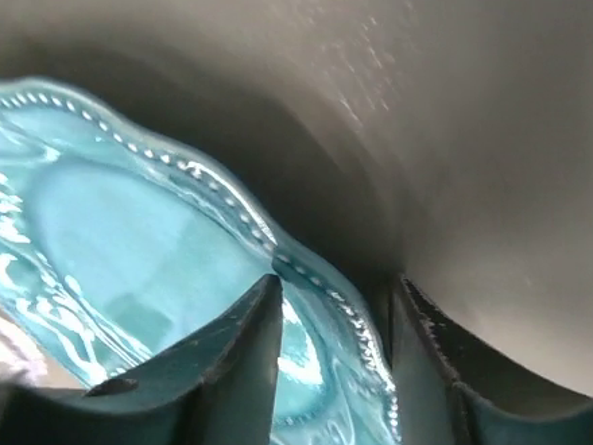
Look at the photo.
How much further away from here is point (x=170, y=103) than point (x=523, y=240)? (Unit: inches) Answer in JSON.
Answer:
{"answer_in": 1.3}
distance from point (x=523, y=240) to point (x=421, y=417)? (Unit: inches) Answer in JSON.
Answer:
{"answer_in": 2.0}
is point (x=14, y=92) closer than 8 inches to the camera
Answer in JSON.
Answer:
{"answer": true}
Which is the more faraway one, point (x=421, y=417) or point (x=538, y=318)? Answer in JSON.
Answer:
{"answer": "point (x=538, y=318)"}
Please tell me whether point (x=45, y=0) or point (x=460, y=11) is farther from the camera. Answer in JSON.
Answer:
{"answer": "point (x=45, y=0)"}
